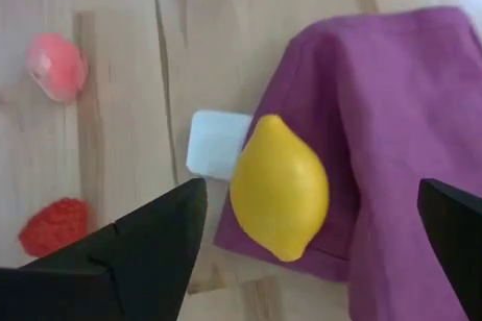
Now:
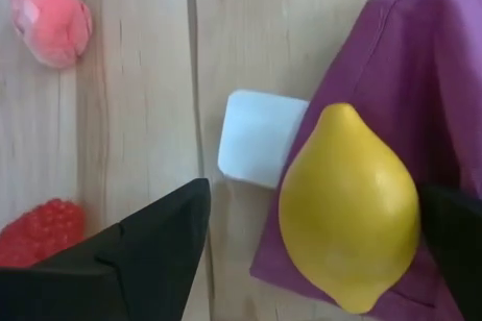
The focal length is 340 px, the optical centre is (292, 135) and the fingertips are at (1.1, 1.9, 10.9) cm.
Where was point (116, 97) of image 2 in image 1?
[108, 120]
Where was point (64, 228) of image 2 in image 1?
[73, 217]
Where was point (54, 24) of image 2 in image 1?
[61, 70]
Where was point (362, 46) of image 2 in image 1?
[287, 73]
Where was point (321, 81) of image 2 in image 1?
[261, 100]
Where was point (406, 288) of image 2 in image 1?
[321, 245]
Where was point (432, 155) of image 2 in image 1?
[339, 148]
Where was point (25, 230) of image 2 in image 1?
[46, 218]
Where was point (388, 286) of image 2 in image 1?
[309, 238]
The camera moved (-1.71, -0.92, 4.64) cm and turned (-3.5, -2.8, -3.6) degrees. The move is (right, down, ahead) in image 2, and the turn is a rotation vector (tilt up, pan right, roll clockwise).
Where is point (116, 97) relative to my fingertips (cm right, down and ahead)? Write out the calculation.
Same point in image 1: (108, 120)
Lens distortion: small
With the camera's turn undone = (108, 120) rotated by (3.5, 2.8, 3.6) degrees = (130, 89)
Parallax in x = 130 - 116 = 14 px
Pixels from centre = 130 - 292 = -162 px
Depth = (focal length · move right - pixels from centre · move ahead) / parallax = (340 · (-1.71) - (-162) · 4.64) / 14 = (-581.4 - (-751.68)) / 14 = 170.28 / 14 = 12.2 cm
Right of the camera = (x - centre x) · depth / focal length = (116 - 292) · 12.2 / 340 = -6.3 cm
Down from the camera = (y - centre y) · depth / focal length = (97 - 135) · 12.2 / 340 = -1.4 cm
Offset = (right, down, depth) - fingertips = (-6.3, -1.4, 12.2) - (1.1, 1.9, 10.9) = (-7.4, -3.3, 1.3) cm
Between the fingers? no
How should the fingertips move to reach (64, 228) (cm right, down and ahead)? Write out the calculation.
Same point in image 1: (73, 217)
Lens distortion: small
With the camera's turn undone = (73, 217) rotated by (3.5, 2.8, 3.6) degrees = (94, 180)
Parallax in y = 180 - 228 = -48 px
Pixels from centre = 180 - 135 = 45 px
Depth = (focal length · move down - pixels from centre · move ahead) / parallax = (340 · (-0.92) - 45 · 4.64) / (-48) = (-312.8 - 208.8) / (-48) = -521.6 / (-48) = 10.9 cm
Right of the camera = (x - centre x) · depth / focal length = (64 - 292) · 10.9 / 340 = -7.3 cm
Down from the camera = (y - centre y) · depth / focal length = (228 - 135) · 10.9 / 340 = 3.0 cm
Offset = (right, down, depth) - fingertips = (-7.3, 3.0, 10.9) - (1.1, 1.9, 10.9) = (-8.4, 1.1, 0.0) cm
Between the fingers? no
